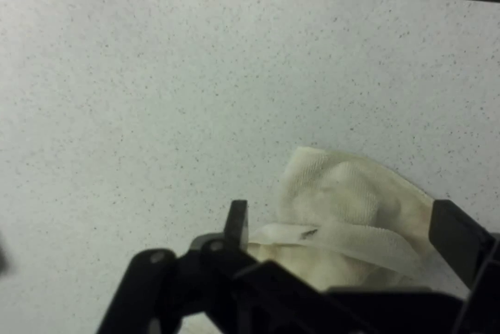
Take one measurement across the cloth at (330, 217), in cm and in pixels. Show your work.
Actual span ~ 13.5 cm
Edges: (278, 190), (420, 265)
Span in the image = sqrt((420 - 278)**2 + (265 - 190)**2) = 161 px
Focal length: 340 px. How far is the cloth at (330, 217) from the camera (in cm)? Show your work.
Depth = focal length * actual span / span in the image = 340 * 13.5 / 161 = 28.5 cm
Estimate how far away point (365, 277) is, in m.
0.287
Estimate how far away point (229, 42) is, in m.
0.295
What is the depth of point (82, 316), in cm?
37.0
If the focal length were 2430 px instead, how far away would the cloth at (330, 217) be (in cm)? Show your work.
Depth = focal length * actual span / span in the image = 2430 * 13.5 / 161 = 203.8 cm
